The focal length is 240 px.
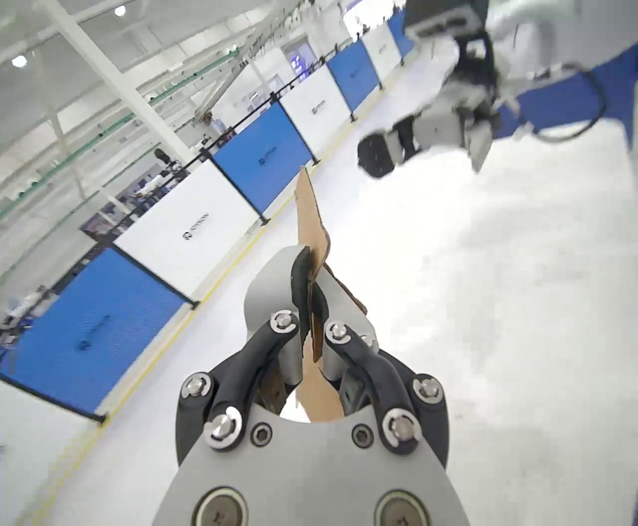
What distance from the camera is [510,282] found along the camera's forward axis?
1.118 ft

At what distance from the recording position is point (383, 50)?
4.58 meters

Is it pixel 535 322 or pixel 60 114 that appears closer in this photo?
pixel 535 322

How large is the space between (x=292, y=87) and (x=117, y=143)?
3476mm

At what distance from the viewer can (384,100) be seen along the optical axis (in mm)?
4106

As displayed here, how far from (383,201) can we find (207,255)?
2646 mm

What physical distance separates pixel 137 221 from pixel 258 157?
1715 millimetres

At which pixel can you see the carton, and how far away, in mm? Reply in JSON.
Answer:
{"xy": [312, 235], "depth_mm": 140}

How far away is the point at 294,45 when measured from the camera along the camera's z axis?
533.8cm

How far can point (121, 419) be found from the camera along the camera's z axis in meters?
2.04

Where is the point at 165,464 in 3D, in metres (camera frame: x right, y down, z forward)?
(-0.949, 1.272, 1.459)

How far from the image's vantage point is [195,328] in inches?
95.98

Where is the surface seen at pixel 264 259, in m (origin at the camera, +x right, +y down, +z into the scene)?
(-0.505, -0.109, 2.615)

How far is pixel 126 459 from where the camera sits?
167.1cm

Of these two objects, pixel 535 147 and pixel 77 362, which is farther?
pixel 77 362

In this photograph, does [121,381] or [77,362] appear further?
[121,381]

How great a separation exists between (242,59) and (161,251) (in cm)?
569.3

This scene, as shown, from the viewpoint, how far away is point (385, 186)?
0.73m
